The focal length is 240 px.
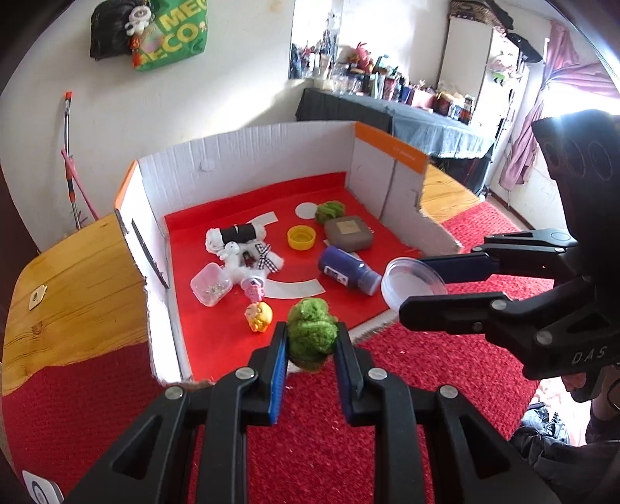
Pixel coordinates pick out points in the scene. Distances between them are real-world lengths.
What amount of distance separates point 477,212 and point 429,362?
34.2 cm

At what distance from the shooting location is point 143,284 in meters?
0.218

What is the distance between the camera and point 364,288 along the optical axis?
0.209 m

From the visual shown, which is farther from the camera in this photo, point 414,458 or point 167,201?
point 167,201

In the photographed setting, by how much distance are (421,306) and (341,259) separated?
0.398 feet

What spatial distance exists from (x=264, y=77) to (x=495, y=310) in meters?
1.366

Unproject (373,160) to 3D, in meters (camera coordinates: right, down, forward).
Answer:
(0.081, -0.140, 0.277)

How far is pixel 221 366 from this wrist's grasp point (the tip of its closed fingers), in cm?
8.6

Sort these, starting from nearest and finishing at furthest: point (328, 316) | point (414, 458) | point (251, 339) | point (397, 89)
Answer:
point (414, 458) < point (328, 316) < point (251, 339) < point (397, 89)

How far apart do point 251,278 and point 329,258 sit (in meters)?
0.073

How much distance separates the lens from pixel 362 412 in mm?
66

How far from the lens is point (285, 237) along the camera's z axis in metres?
0.271

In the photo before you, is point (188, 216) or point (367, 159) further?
point (367, 159)

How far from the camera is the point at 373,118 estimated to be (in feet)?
2.521

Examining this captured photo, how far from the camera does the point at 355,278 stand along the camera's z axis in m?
0.210

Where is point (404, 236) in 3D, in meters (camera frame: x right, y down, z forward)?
(0.115, -0.040, 0.274)

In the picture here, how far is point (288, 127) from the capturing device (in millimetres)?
250

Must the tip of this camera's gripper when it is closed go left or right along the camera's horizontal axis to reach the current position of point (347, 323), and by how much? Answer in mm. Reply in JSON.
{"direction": "right", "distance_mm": 31}

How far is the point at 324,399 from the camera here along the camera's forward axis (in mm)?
160

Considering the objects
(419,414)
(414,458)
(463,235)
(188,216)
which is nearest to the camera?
(414,458)

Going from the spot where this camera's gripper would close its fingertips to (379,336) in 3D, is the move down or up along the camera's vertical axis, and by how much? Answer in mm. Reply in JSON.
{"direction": "down", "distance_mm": 25}

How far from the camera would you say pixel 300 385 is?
0.167 metres

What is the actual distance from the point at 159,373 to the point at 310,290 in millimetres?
148

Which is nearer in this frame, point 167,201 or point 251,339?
point 251,339

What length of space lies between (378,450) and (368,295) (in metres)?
0.165

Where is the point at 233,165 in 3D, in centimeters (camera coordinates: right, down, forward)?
(-9.2, -12.2, 25.2)

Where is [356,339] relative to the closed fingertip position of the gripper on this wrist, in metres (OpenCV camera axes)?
(0.030, 0.011, 0.016)
